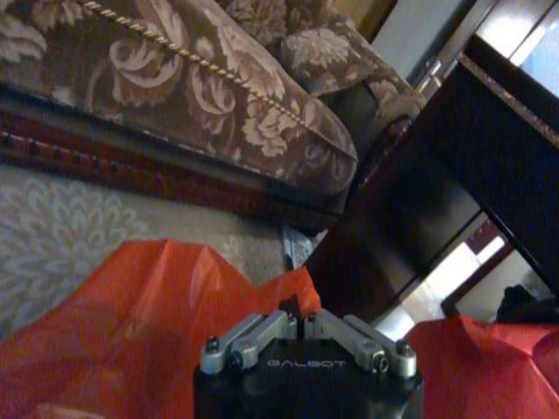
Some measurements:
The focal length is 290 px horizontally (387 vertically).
Checking: how far is the spot at <81, 58> from the spot at <398, 38> in centimeters? Number only.

254.3

Could you work out the distance between the spot at <518, 163> and the spot at <131, 33> in centimeters? Number only.

75.8

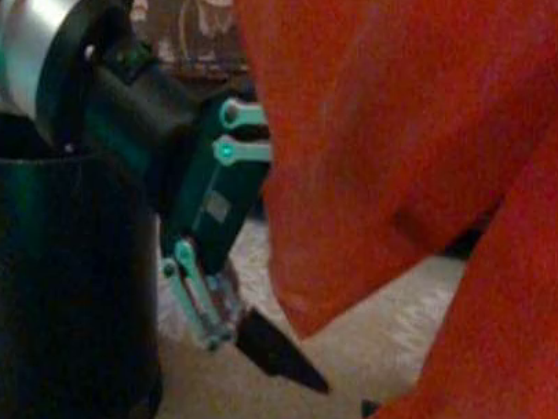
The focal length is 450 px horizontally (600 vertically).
Checking: how far is the bin at <51, 279> from the spot at <146, 161> in centimeters? Number only.

24.4

Could you work out the distance between the spot at <223, 204> and the spot at <32, 288> in centimeters? Number only.

28.0

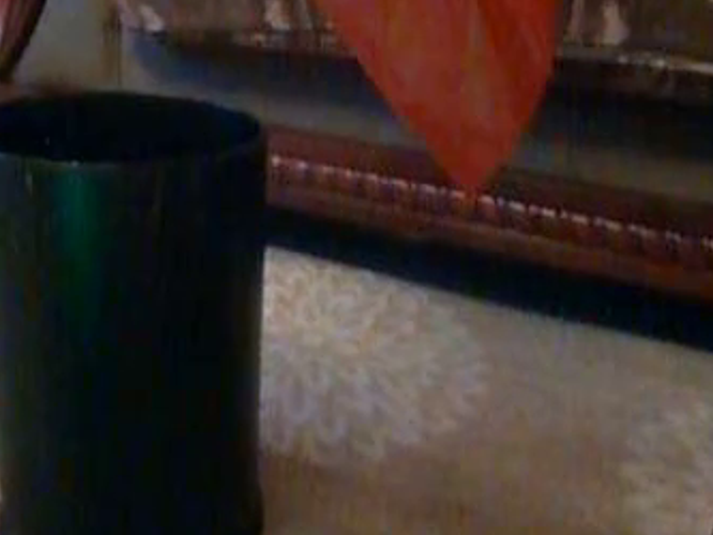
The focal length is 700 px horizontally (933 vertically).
Checking: how far is the trash bin at <118, 356> from the spot at <367, 167> in centimeters? Number only.

59.0

Could you work out the distance between the spot at <337, 80> and the spot at <161, 514> in centimeters? Number only.

60.1

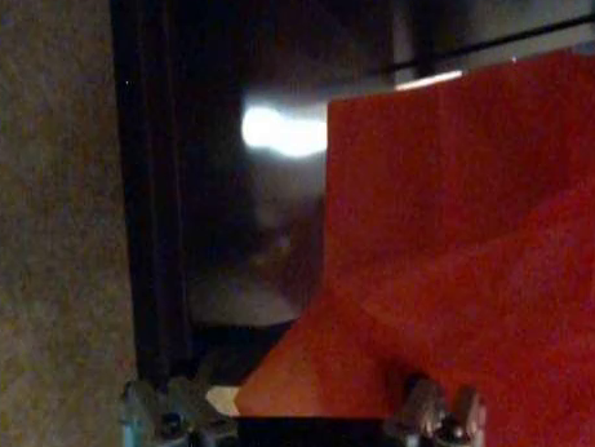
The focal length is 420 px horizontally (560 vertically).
Checking: how far is the spot at <69, 424> from the spot at <140, 240> in centimeters? Number only.

13.8

Could you work out the distance between the spot at <156, 353> and the spot at <186, 75> in centimeters? Number only.

21.0

